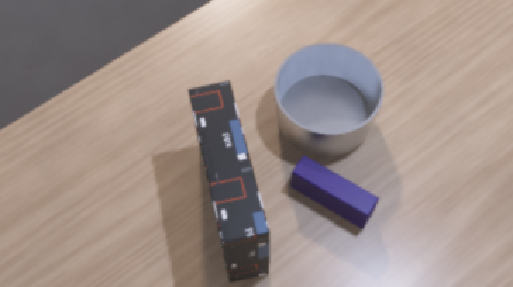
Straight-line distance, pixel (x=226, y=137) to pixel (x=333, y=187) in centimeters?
8.5 cm

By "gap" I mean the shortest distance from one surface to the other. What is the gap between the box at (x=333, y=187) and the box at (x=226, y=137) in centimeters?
2.8 cm

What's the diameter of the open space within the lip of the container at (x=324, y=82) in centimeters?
6.8 cm

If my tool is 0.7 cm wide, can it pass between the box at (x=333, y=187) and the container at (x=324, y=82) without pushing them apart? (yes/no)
Yes

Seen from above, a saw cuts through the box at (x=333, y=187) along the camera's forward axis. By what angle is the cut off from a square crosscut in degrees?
33°

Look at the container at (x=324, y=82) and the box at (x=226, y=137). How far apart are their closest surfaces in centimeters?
3.0 cm

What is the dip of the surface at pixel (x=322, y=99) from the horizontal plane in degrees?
0°

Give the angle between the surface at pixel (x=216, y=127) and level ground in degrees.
0°

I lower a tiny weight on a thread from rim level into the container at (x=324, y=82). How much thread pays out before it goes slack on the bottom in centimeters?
3.3 cm

